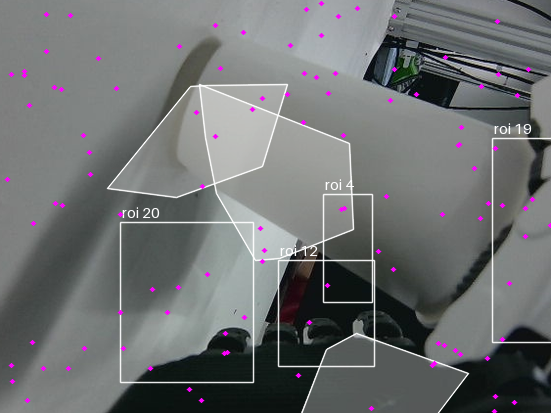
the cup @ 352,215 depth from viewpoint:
0.127 metres
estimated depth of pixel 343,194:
0.124 metres
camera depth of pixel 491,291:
0.081 metres
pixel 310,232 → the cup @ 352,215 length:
0.019 metres
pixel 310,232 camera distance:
0.142 metres
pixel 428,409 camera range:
0.075 metres
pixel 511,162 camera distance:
0.105 metres
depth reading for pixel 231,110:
0.142 metres
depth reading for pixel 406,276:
0.115 metres
